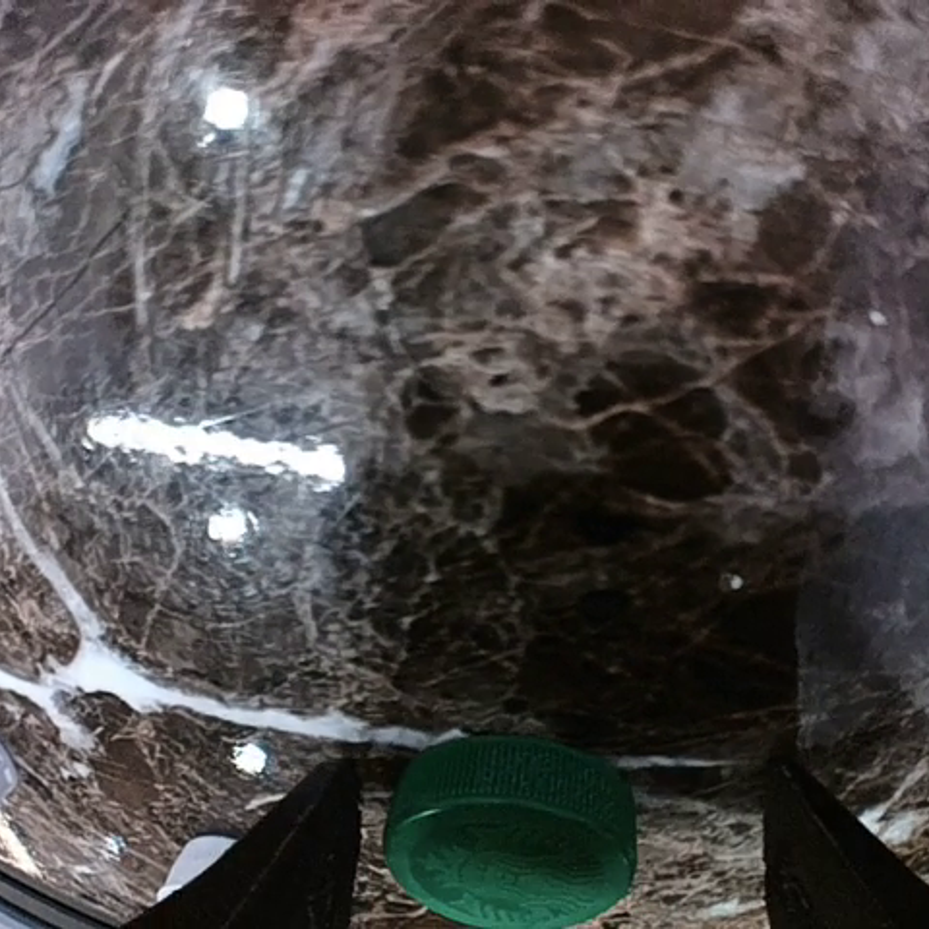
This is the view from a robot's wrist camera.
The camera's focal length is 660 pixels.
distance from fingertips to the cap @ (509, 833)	0.012 m
